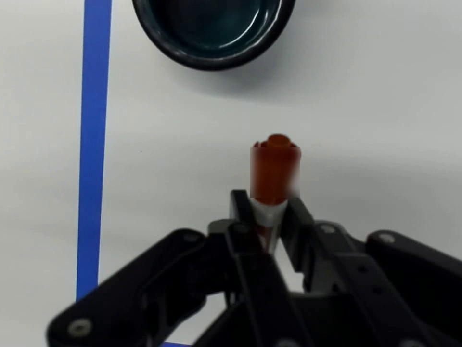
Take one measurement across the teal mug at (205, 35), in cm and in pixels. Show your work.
Physical span ≈ 8.7 cm
Opposite edges: (147, 35), (279, 35)
Span in pixels = 279 − 147 = 132 px
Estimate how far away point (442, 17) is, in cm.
29.9
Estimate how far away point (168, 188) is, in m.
0.359
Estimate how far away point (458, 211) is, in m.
0.354
